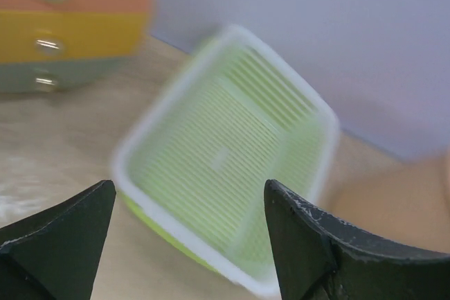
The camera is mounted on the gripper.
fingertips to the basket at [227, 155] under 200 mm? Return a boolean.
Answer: False
